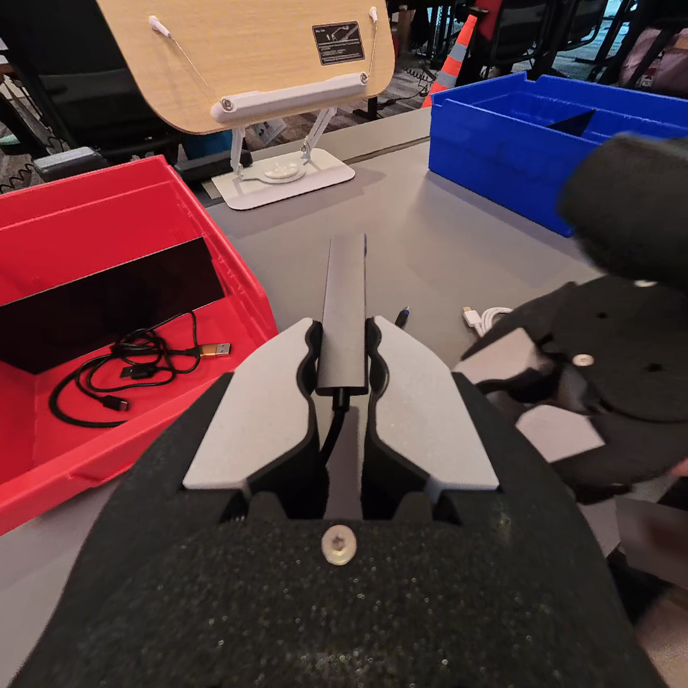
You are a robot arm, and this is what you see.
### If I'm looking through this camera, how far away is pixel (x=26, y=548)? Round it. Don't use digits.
nineteen centimetres

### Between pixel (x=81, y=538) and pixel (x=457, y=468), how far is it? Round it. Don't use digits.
twenty-five centimetres

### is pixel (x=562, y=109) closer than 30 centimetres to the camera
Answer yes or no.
no

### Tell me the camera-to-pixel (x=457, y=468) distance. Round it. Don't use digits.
seven centimetres

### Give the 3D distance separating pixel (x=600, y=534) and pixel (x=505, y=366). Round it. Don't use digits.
thirteen centimetres

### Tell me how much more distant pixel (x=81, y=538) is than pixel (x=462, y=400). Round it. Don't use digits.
eleven centimetres

